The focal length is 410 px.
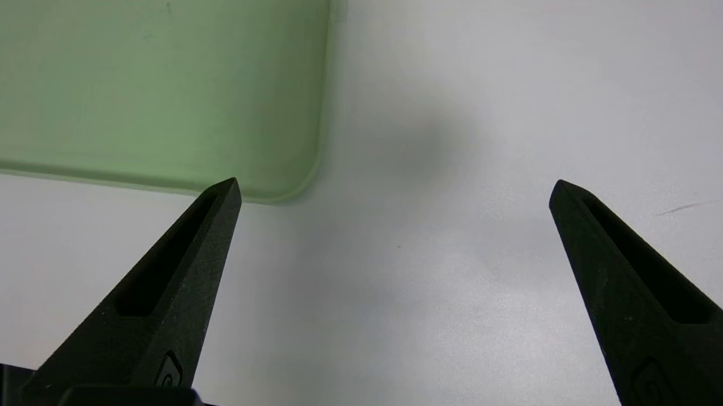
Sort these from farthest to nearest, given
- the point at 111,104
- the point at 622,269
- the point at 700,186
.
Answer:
the point at 111,104 > the point at 700,186 > the point at 622,269

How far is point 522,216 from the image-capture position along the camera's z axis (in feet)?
0.768

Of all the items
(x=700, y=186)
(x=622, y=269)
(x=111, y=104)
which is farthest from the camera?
(x=111, y=104)

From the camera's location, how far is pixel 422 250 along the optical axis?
0.800ft

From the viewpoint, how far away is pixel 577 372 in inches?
9.25

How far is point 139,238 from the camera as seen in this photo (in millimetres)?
270

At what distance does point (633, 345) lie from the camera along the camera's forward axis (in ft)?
0.259

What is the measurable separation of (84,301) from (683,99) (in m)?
0.391

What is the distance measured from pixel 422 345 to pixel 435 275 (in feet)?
0.145

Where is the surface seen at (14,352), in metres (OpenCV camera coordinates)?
(-0.253, 0.109, 0.291)

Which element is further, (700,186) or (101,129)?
(101,129)

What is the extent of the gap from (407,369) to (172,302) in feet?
0.669

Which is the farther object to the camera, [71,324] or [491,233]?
[71,324]

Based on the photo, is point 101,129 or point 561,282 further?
point 101,129

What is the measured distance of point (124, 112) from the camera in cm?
26.4

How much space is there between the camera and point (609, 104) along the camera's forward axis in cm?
22.4

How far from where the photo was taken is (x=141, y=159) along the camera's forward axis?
0.265 m

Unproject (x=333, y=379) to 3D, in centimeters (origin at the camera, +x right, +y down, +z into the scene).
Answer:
(-1.8, 11.3, 25.7)

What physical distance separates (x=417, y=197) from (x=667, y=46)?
0.506 ft

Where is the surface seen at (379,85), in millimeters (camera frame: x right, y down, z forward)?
(10, -69, 241)

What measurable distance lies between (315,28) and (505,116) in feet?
0.399

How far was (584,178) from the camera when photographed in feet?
0.749

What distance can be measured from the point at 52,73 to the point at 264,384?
0.820 feet
